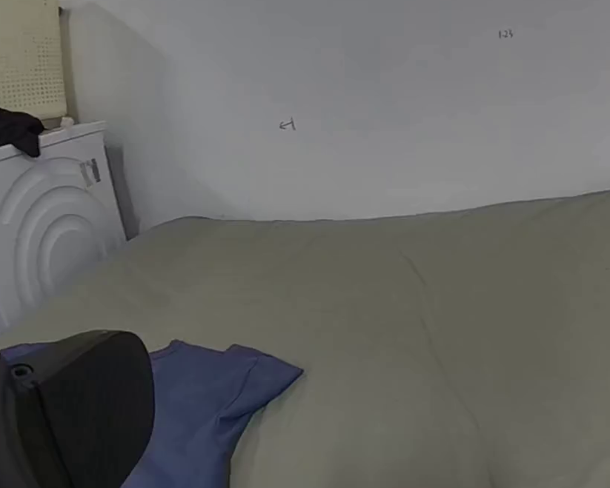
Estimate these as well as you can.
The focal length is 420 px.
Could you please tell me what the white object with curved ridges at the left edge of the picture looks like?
It looks like a white appliance, possibly a washing machine, with curved ridges on its side.
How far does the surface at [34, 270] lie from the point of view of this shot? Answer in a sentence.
It's 0.965 m away.
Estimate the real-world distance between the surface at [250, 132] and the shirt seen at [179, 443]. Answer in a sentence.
That's roughly 0.935 m.
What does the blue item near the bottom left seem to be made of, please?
It seems to be made of soft fabric.
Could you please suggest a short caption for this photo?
Blue garment on a covered surface
